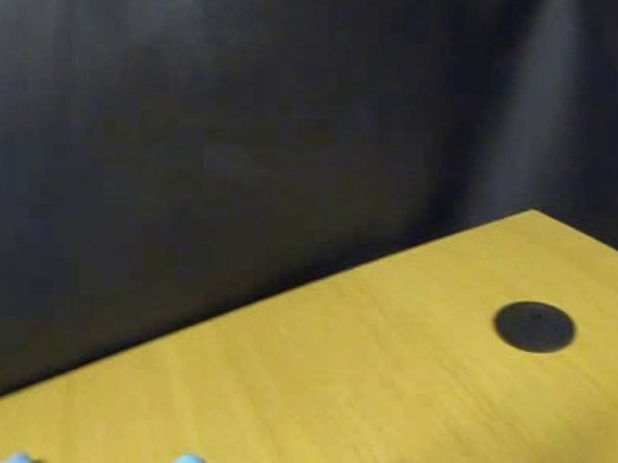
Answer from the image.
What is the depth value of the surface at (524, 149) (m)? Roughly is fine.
The surface at (524, 149) sits about 0.48 meters away.
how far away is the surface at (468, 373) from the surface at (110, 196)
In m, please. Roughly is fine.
Approximately 0.25 meters.
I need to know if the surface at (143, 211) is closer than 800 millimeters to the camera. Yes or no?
yes
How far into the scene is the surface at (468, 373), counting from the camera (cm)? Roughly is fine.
Around 27 centimeters.
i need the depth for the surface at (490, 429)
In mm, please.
That's 230 millimeters.
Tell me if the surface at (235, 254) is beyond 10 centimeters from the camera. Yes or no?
yes
